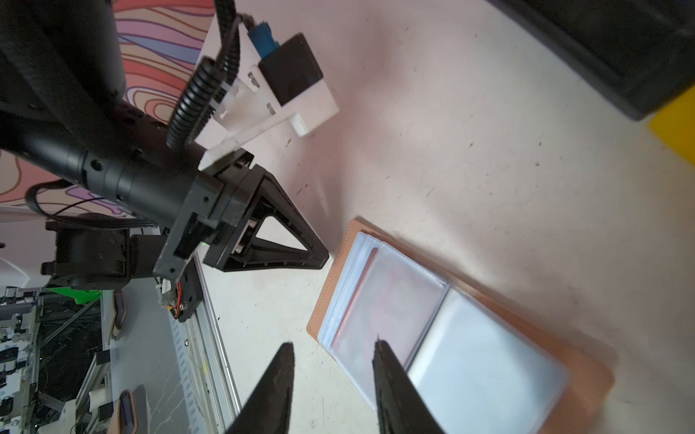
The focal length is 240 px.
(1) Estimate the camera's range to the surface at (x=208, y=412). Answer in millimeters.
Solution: Close to 314 mm.
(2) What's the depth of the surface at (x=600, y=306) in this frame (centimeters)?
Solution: I'd estimate 11.3 cm.
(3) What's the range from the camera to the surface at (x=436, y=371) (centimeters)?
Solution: 14.2 cm, roughly.
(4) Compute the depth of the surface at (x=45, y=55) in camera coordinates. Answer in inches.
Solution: 3.9 in or so.
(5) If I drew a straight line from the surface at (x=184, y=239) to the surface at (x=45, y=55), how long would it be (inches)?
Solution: I get 3.6 in.
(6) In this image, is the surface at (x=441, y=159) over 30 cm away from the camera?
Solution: No.
